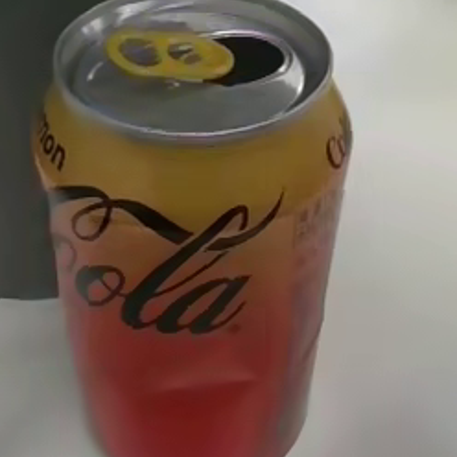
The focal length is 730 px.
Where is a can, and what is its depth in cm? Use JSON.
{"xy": [194, 187], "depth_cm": 12.5}
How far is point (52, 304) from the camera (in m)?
0.243
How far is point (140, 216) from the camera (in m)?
0.127
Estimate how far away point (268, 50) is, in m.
0.147
